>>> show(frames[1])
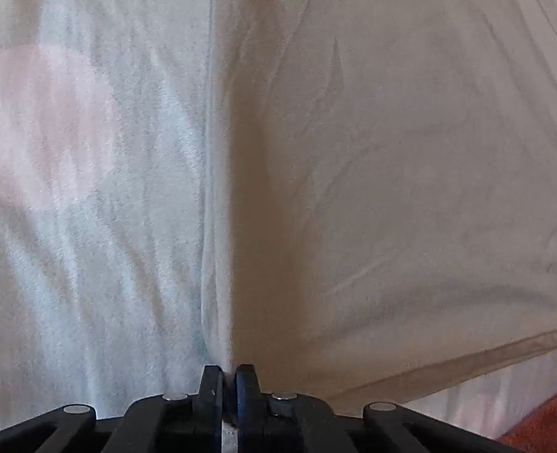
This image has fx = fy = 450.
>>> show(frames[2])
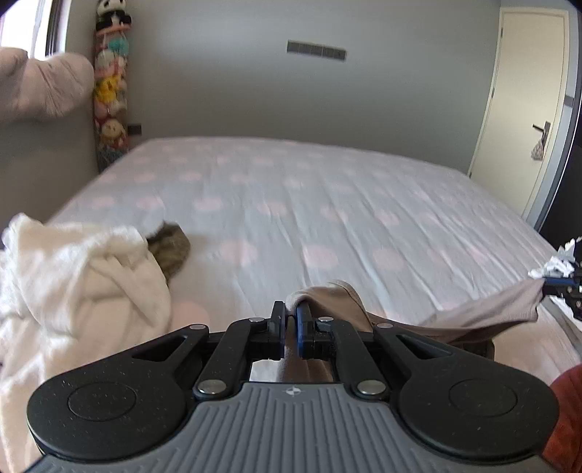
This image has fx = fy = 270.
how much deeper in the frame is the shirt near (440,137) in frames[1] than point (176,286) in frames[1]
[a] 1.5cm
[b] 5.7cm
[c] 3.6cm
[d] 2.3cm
b
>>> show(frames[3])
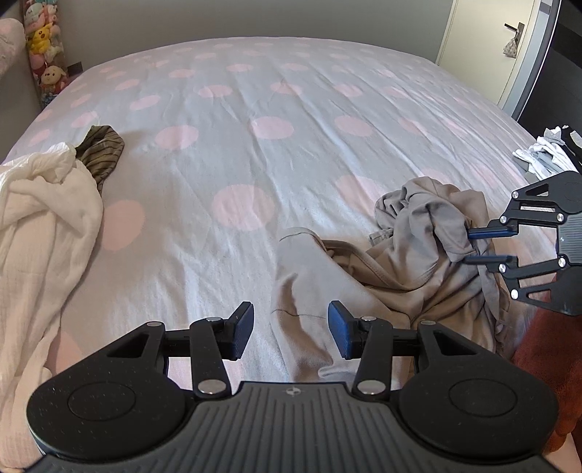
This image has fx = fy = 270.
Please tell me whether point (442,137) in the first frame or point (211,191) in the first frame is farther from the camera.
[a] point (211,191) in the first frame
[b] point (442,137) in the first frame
b
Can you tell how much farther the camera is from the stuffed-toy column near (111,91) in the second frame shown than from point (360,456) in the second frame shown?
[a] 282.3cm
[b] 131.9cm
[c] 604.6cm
b
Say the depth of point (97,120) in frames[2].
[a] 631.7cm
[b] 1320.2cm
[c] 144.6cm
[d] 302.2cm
c
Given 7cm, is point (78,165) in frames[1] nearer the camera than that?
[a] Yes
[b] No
b
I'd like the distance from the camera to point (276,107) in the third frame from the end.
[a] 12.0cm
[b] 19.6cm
b
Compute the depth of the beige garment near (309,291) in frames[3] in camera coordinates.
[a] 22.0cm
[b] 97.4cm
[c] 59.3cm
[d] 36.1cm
a
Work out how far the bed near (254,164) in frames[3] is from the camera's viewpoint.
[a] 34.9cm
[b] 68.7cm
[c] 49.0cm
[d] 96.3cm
a
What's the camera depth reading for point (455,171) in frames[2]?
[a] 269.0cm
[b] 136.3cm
b
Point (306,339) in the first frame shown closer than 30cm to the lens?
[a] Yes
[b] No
a
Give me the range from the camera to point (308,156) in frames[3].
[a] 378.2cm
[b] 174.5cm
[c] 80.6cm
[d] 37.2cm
d
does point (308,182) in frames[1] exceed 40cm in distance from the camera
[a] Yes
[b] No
b
